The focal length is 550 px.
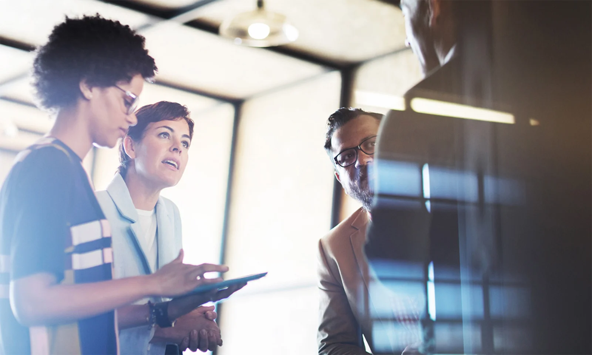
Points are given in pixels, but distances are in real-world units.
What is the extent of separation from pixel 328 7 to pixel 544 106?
84cm

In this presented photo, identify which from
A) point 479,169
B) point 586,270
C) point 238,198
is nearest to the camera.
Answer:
point 586,270

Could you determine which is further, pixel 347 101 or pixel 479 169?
pixel 347 101

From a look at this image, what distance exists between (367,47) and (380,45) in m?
0.04

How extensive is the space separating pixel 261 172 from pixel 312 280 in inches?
14.6

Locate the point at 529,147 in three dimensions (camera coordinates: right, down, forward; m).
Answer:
(0.54, -0.07, 1.28)

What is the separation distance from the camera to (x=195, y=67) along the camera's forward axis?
5.57ft

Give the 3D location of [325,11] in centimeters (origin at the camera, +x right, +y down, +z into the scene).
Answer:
(10, -55, 184)

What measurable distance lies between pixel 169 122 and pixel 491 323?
1008 millimetres

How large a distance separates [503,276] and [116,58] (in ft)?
3.80

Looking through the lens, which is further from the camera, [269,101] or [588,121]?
[269,101]

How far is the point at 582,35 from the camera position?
128cm

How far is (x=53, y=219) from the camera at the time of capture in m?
1.35

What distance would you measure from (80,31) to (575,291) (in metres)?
1.42

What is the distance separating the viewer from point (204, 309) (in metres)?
1.50

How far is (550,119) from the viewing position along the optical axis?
49.8 inches

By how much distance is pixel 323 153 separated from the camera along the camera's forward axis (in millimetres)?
1805

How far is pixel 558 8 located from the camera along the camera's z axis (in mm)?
1287

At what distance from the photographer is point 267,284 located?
1622 millimetres

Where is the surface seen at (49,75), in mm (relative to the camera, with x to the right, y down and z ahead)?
(-670, -279, 1507)

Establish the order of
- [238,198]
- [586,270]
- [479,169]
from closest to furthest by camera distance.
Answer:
[586,270] → [479,169] → [238,198]

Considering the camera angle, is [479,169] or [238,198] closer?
[479,169]

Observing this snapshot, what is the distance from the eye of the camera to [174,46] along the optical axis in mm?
1665
